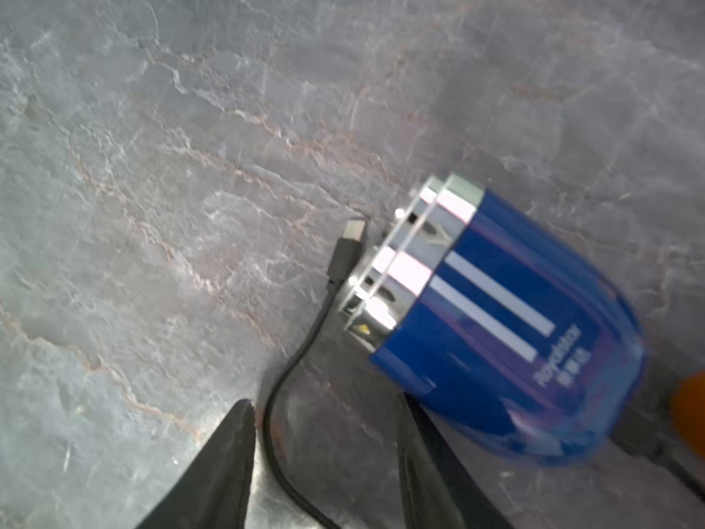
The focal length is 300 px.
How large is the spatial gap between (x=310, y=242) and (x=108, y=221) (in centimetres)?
8.4

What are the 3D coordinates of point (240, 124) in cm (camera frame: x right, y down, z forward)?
(-4.6, -5.3, 11.4)

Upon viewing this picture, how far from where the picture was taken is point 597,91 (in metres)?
0.115

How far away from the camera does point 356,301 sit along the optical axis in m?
0.074

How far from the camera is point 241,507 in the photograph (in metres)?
0.080

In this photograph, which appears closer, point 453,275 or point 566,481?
point 453,275

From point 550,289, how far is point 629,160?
74 millimetres

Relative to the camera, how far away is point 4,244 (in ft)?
0.356

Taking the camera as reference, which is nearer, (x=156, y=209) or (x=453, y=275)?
(x=453, y=275)

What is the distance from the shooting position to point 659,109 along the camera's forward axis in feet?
0.373

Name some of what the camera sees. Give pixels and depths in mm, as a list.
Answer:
- stiff plug [351,235]: 108 mm
- smooth blue shaver [500,329]: 72 mm

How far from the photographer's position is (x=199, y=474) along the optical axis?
63 mm

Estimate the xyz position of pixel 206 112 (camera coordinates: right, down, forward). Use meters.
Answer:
(-0.060, -0.059, 0.115)

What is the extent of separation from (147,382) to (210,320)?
3.1cm

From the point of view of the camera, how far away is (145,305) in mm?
106

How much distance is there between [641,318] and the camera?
0.344ft
